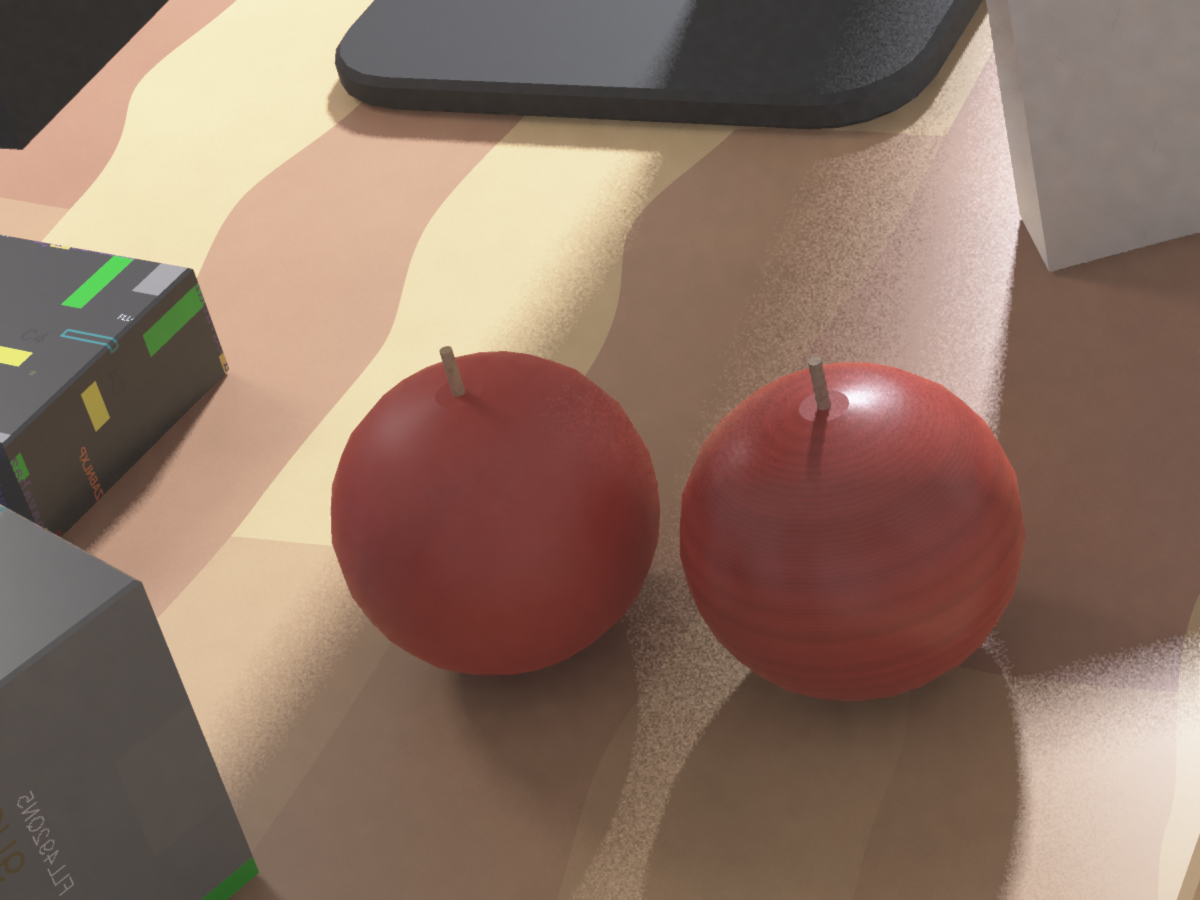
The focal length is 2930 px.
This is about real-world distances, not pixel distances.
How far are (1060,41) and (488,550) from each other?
0.569ft

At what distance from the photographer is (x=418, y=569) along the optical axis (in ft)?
1.796

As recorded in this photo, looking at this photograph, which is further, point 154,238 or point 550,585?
point 154,238

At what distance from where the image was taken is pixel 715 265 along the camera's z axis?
682 millimetres

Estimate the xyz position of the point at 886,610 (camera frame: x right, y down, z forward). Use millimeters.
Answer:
(51, 28, 518)

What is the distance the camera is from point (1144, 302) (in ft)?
2.082

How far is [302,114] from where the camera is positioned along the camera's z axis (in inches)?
30.83

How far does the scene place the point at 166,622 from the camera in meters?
0.620

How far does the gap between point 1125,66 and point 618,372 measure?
0.130 meters

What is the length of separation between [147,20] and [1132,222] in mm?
221

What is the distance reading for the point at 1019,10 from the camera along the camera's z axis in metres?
0.611

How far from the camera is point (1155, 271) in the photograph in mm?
643

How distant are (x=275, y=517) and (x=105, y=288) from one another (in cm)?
7.5

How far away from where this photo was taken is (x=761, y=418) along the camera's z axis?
53.3cm

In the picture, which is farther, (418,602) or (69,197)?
(69,197)

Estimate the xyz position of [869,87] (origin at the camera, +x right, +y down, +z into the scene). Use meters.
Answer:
(0.065, -0.088, 0.712)

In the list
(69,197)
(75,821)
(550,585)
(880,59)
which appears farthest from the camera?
(69,197)

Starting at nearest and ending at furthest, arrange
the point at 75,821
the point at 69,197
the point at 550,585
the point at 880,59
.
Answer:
1. the point at 75,821
2. the point at 550,585
3. the point at 880,59
4. the point at 69,197

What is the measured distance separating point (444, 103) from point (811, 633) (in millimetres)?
281

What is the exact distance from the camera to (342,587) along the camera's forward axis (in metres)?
0.616

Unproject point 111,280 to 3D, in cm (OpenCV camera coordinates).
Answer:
(-11.3, -3.9, 67.6)

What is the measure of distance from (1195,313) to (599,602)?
157 millimetres

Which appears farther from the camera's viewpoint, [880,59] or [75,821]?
[880,59]
